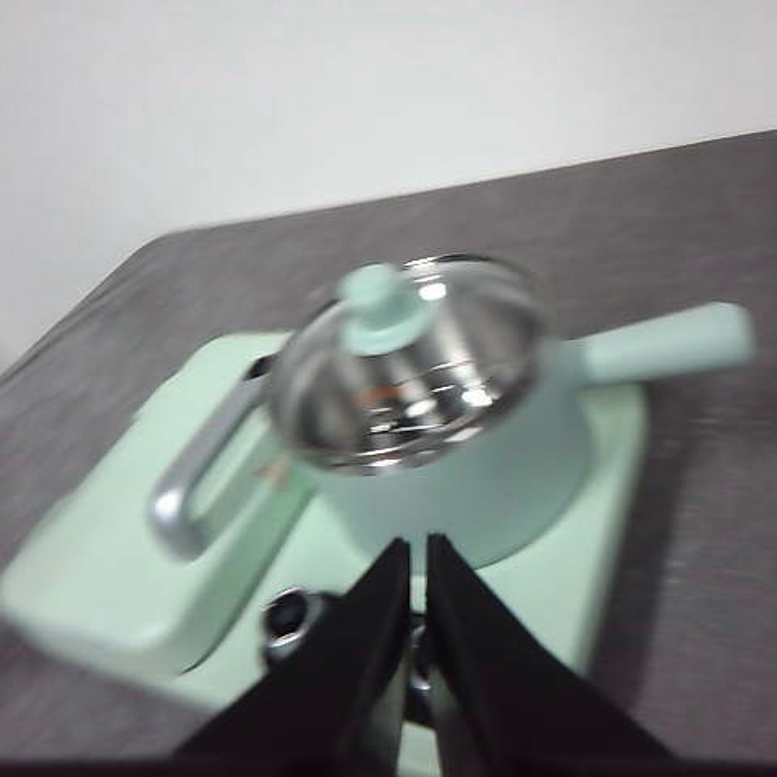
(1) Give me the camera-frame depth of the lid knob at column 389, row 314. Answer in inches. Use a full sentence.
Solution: The lid knob at column 389, row 314 sits 13.4 in from the camera.
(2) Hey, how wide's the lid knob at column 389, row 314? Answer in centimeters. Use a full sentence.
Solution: The real-world width of the lid knob at column 389, row 314 is close to 3.7 cm.
